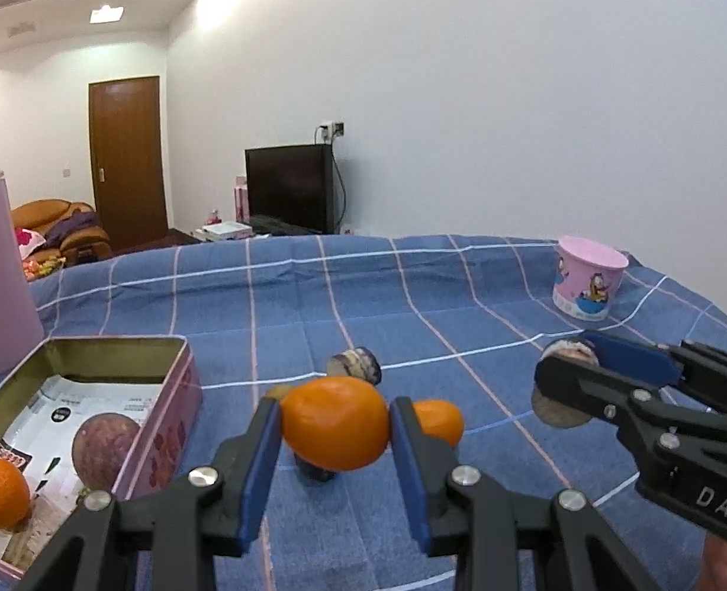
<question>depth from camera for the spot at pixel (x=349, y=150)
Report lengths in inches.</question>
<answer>64.9</answer>
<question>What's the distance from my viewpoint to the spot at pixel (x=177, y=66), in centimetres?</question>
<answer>301.0</answer>
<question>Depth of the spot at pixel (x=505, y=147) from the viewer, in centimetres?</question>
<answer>109.7</answer>
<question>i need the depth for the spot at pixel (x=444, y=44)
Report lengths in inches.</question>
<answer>43.8</answer>
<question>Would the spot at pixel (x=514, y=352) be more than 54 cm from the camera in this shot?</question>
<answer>no</answer>
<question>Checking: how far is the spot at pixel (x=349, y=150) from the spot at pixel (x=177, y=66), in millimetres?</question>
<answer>2999</answer>
